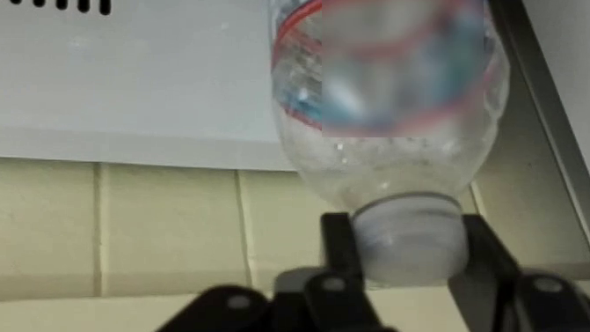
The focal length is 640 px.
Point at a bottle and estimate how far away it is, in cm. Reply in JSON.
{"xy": [389, 62], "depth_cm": 16.5}
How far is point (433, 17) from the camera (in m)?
0.165
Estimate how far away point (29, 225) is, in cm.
34.9
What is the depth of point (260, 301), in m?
0.121
